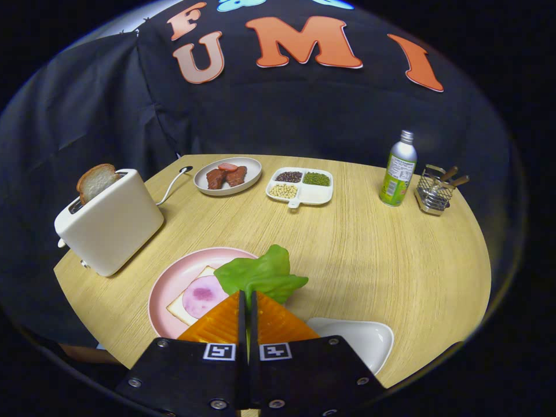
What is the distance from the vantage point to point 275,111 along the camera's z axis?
63.6 cm

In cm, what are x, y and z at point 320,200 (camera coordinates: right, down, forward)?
(9.2, -2.1, 40.3)

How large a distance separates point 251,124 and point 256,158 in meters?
0.22

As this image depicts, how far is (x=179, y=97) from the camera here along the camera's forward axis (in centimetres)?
74.3

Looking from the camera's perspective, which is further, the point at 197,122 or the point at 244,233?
the point at 197,122

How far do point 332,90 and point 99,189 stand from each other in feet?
2.30

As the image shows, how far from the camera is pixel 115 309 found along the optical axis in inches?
7.63

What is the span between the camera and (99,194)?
0.719ft

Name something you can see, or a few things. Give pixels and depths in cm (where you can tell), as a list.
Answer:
- lettuce leaf [260,275]: 15.2 cm
- toaster [109,223]: 23.9 cm
- pink plate [171,278]: 24.5 cm
- divided dish [300,186]: 44.3 cm
- bottle [398,169]: 31.1 cm
- white tray [359,339]

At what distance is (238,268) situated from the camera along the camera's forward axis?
0.16m

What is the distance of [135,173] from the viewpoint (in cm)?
28.2

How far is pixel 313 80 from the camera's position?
1.612ft

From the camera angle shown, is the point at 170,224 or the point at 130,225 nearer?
the point at 130,225

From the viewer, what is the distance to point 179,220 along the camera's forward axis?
39.9 cm

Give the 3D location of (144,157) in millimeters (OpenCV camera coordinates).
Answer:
(-743, -351, 852)

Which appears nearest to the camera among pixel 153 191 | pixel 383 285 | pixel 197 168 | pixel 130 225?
pixel 383 285

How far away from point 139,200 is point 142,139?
817 mm

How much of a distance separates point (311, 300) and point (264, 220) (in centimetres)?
20.6
